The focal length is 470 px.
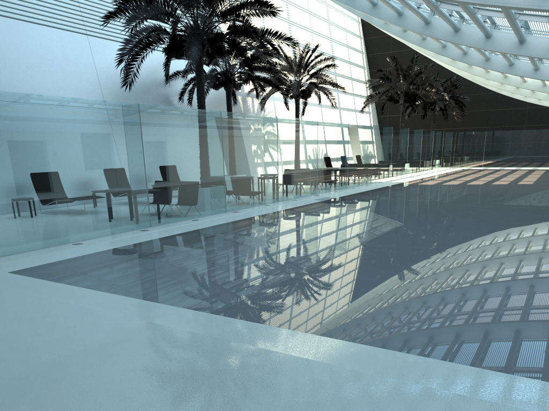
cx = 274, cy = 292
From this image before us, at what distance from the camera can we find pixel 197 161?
11.7 metres

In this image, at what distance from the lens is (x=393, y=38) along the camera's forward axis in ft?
125

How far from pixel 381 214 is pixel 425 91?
1784 centimetres

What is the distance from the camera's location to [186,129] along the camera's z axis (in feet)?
36.9

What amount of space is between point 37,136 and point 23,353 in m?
5.62

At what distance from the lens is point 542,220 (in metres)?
10.7

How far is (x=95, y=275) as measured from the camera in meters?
6.78

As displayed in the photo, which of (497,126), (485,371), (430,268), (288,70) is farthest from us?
(497,126)

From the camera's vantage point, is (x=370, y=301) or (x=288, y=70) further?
(x=288, y=70)

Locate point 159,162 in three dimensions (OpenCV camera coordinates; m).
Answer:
(-2.63, -2.97, 10.67)

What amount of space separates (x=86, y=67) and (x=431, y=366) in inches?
677

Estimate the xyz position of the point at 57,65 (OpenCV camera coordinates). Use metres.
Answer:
(-7.20, -7.52, 15.48)

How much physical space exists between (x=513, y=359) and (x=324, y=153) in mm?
15007

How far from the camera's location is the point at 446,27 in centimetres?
1434

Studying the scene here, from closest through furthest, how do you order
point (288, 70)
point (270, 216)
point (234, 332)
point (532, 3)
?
point (234, 332), point (532, 3), point (270, 216), point (288, 70)

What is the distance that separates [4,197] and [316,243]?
213 inches

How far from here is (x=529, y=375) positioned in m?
3.55

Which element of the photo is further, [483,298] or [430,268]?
[430,268]

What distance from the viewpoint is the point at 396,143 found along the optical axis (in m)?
24.6

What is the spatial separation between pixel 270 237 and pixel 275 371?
6.07 meters

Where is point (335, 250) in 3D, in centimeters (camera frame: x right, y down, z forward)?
(106, -72, 806)

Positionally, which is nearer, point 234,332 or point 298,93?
point 234,332

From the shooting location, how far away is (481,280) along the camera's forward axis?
6.11 metres
